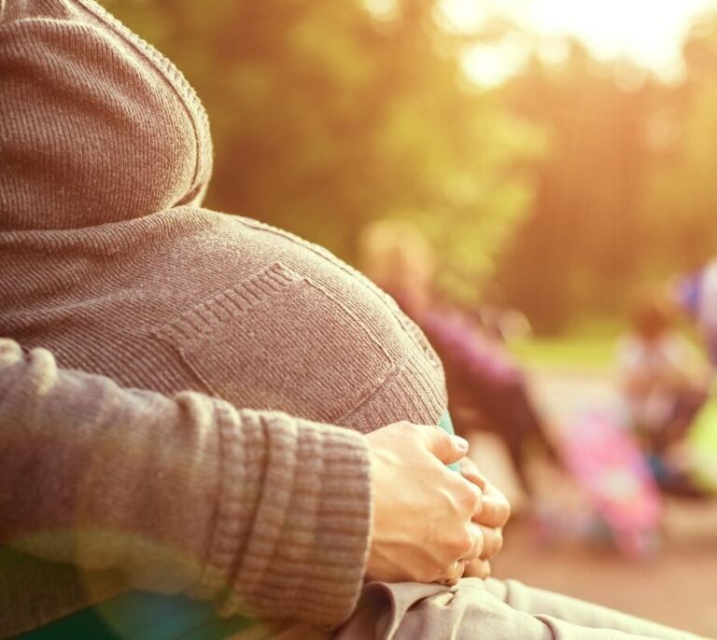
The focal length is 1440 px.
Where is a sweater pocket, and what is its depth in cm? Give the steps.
Pixel: (280, 347)
Opposite edges: (164, 325), (390, 369)
Apparent size = sqrt((390 - 164)^2 + (369 - 325)^2) = 230 px
Real size ≈ 13.2 cm
Depth = focal length * real size / apparent size = 1440 * 13.2 / 230 = 82.6 cm
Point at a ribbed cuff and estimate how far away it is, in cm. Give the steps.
Pixel: (289, 519)
Opposite edges: (284, 414), (295, 619)
Apparent size = sqrt((295 - 284)^2 + (619 - 414)^2) = 205 px
Real size ≈ 10.8 cm
Depth = focal length * real size / apparent size = 1440 * 10.8 / 205 = 75.9 cm
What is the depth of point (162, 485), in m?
0.75
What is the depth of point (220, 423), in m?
0.76
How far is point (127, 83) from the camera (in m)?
0.88
